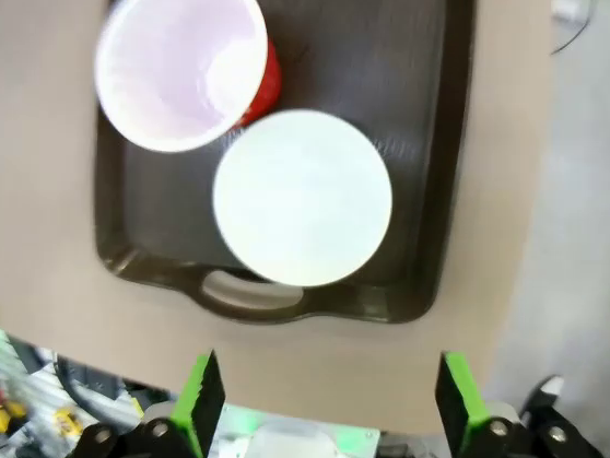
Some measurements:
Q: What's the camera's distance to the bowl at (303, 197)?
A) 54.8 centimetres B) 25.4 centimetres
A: B)
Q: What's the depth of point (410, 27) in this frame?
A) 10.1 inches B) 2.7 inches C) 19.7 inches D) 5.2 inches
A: A)
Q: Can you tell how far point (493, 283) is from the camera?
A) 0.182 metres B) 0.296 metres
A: B)
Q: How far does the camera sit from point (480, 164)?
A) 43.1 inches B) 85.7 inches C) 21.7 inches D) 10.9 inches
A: D)
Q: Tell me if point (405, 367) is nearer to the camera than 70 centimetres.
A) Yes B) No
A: A)
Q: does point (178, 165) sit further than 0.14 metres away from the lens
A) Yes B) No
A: A)
